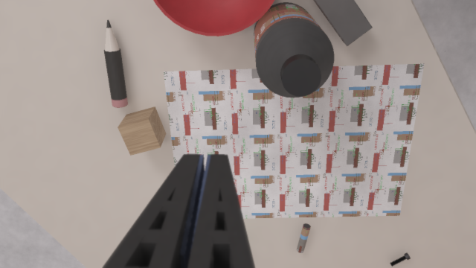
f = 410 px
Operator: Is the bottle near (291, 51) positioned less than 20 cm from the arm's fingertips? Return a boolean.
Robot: false
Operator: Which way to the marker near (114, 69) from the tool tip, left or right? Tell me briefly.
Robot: Hmm, left.
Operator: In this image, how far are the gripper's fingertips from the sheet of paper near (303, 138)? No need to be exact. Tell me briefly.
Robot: About 41 cm from the sheet of paper near (303, 138).
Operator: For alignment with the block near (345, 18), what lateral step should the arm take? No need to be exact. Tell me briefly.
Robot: 11 cm right or so.
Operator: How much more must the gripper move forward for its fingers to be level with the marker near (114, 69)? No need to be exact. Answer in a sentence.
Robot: The marker near (114, 69) is 35 cm ahead.
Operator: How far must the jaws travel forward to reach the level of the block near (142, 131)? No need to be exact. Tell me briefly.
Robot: The block near (142, 131): 32 cm.
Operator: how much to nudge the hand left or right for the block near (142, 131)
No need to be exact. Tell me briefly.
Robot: Approximately 11 cm left.
